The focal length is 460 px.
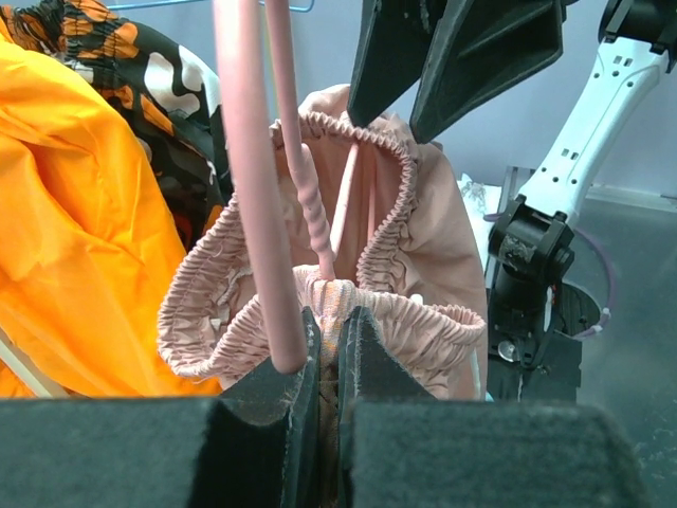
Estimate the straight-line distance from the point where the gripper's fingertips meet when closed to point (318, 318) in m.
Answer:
0.022

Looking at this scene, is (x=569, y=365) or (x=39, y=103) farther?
(x=569, y=365)

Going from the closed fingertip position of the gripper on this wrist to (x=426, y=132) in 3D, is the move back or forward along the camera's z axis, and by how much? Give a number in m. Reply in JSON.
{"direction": "forward", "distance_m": 0.038}

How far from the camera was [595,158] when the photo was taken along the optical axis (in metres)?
0.458

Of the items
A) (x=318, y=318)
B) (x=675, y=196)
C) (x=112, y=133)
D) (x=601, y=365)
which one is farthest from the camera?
(x=675, y=196)

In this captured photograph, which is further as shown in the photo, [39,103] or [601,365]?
[601,365]

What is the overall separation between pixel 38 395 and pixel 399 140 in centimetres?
42.7

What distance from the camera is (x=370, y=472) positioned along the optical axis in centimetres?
3.0

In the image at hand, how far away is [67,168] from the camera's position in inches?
9.58

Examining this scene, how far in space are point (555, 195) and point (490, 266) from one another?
0.183m

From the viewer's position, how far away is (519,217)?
49.4cm

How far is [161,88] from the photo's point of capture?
251mm

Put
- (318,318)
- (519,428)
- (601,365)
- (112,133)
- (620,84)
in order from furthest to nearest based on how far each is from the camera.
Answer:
(601,365) → (620,84) → (112,133) → (318,318) → (519,428)

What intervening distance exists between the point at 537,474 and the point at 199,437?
0.023 metres

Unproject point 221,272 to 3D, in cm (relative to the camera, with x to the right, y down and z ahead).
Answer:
(-5.5, 0.9, 21.8)

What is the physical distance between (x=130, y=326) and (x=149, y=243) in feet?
0.175

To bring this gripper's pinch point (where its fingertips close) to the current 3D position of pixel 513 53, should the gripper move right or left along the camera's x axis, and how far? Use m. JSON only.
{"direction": "right", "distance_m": 0.077}

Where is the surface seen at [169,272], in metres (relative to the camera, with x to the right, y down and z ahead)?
(-0.091, 0.010, 0.251)

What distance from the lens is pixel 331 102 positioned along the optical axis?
24.1cm

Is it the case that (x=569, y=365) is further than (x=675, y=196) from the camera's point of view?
No

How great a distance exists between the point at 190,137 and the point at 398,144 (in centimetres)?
12.0

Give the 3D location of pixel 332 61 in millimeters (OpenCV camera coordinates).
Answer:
(-9, -329, 787)

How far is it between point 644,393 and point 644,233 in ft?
0.963

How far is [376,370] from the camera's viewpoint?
0.295 feet

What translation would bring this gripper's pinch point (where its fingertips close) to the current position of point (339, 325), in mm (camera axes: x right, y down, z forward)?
(0, -1, -26)

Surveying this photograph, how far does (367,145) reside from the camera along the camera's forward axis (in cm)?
22.2

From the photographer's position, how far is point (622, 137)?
0.694m
